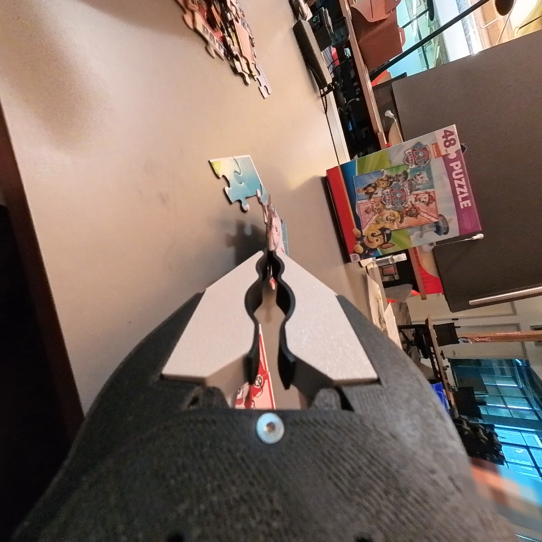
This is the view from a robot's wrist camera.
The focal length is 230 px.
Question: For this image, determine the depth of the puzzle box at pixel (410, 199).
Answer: 394 mm

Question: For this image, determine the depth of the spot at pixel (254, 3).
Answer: 341 mm

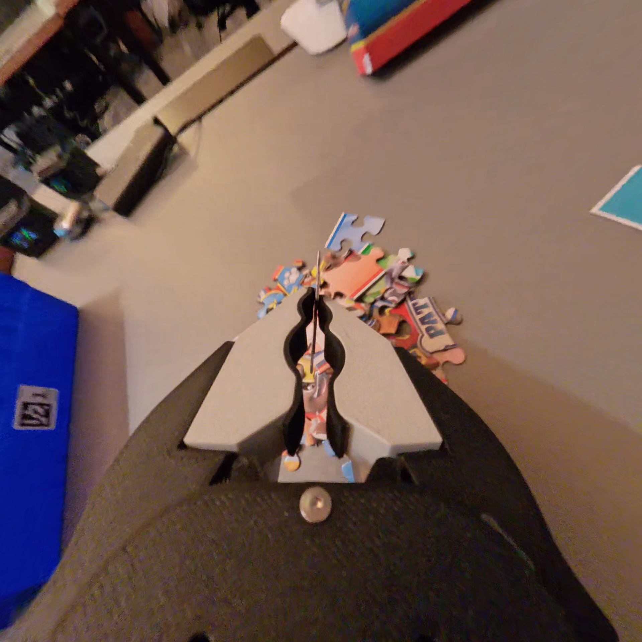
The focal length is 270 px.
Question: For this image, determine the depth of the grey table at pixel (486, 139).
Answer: 205 mm

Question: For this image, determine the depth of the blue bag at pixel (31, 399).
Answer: 242 mm

